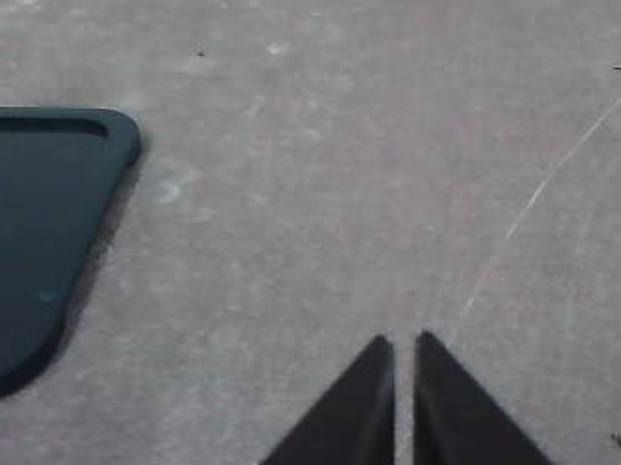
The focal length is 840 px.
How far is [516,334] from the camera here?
0.952ft

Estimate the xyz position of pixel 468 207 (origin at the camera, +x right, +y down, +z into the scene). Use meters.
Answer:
(0.065, -0.010, 0.347)

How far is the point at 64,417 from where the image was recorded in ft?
0.878

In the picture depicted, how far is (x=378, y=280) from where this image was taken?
0.313 meters

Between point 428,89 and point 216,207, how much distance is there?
140 mm

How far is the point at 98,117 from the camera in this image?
1.271ft

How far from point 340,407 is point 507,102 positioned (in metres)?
0.340

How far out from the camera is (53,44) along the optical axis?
1.523 ft

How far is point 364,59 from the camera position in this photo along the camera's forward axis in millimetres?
453

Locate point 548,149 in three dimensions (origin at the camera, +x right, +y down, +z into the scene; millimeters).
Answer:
(110, -38, 382)

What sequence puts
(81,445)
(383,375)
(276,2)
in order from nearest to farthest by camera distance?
(383,375) → (81,445) → (276,2)

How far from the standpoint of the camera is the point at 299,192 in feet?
1.169

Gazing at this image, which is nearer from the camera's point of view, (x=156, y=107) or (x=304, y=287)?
(x=304, y=287)

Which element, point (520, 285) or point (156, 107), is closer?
point (520, 285)

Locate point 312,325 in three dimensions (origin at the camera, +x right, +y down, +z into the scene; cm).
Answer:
(0.1, 3.2, 29.5)

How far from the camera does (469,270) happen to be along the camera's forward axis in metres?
0.316

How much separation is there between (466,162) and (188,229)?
0.413 ft

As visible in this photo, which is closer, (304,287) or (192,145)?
(304,287)

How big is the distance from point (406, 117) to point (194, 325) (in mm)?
162

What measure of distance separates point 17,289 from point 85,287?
0.071 feet

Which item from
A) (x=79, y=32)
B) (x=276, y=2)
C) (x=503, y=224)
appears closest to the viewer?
(x=503, y=224)

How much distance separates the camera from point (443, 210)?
0.345m

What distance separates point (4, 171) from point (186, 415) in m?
0.154
